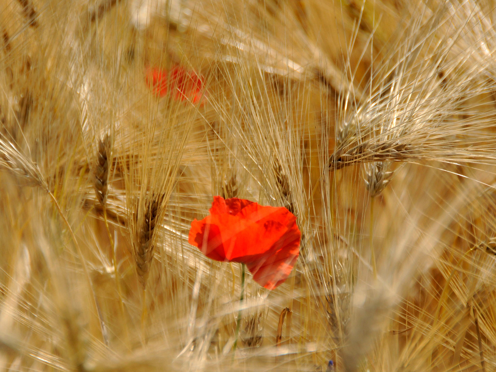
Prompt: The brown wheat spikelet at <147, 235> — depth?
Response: about 42.1 centimeters

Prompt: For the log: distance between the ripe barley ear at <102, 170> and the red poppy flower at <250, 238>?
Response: about 12.8 centimeters

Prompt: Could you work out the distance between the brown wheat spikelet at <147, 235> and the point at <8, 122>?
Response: about 14.8 centimeters

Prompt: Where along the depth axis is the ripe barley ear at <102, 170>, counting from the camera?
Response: about 44.3 centimeters

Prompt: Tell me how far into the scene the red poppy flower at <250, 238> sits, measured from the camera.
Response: about 37.9 centimeters

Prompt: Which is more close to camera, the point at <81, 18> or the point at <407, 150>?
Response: the point at <407, 150>

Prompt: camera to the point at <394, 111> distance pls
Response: about 47.4 centimeters

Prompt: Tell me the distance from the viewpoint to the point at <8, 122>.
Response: about 47.4 centimeters

